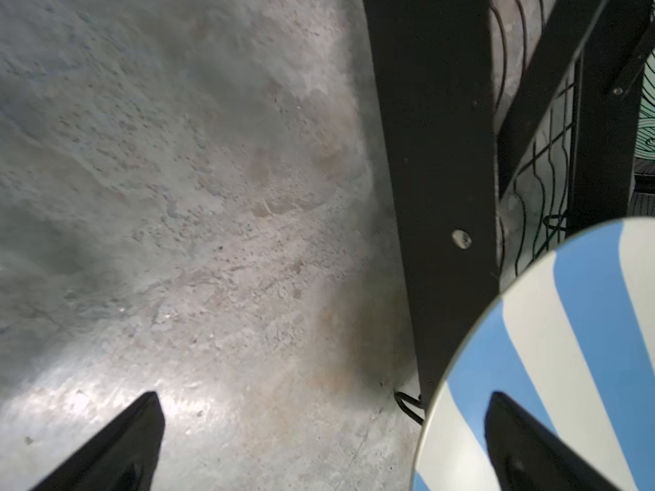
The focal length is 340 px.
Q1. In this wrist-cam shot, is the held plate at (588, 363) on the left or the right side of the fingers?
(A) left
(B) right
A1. (B) right

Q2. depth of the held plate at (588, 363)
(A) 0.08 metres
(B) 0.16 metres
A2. (B) 0.16 metres

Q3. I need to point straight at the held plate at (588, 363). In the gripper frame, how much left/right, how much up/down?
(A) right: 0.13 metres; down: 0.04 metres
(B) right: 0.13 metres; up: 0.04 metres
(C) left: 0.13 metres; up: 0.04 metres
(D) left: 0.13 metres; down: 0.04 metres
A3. (A) right: 0.13 metres; down: 0.04 metres

